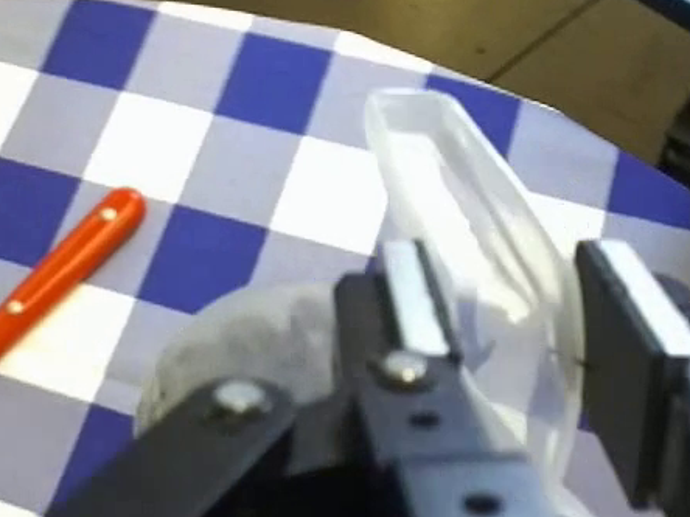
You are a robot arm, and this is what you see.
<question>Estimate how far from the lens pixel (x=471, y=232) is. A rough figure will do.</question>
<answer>approx. 19 cm</answer>
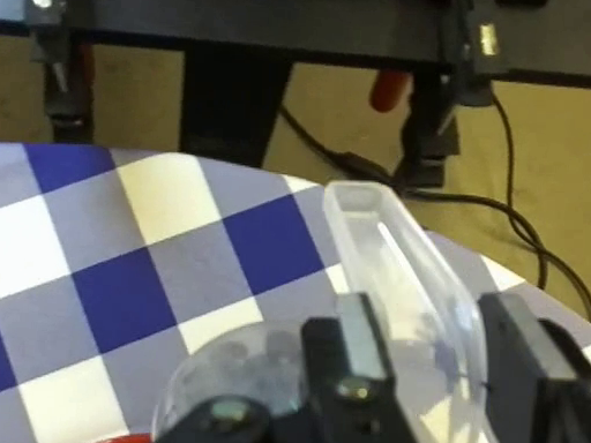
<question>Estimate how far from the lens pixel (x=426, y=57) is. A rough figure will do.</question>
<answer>approx. 46 cm</answer>
